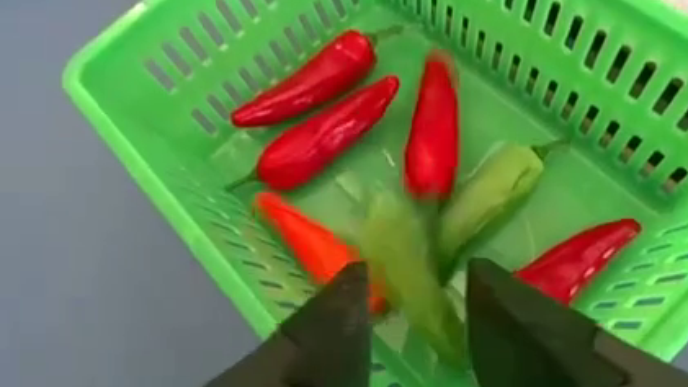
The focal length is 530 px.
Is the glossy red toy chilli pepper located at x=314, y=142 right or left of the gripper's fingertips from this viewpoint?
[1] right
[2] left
2
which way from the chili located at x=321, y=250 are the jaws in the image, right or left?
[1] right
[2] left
1
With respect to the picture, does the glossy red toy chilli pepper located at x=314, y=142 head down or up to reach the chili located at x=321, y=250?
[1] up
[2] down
2
